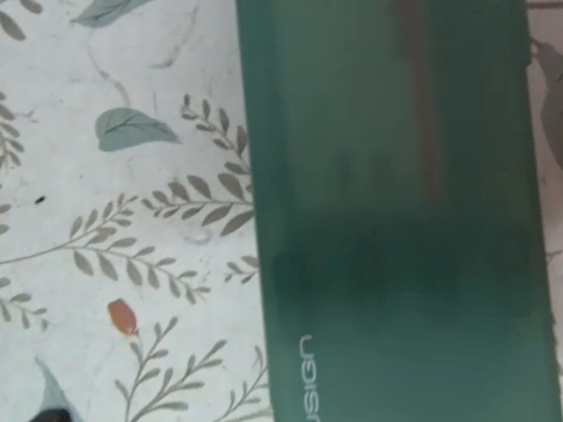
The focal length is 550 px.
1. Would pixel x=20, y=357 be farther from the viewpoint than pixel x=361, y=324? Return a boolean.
true
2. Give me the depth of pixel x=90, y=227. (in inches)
around 6.5 inches
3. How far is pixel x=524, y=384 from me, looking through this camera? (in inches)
around 5.3 inches
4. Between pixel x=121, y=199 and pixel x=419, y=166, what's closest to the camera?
pixel x=419, y=166
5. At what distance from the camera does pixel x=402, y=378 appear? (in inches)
around 5.4 inches
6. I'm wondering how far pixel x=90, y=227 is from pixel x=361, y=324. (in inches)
around 3.2 inches
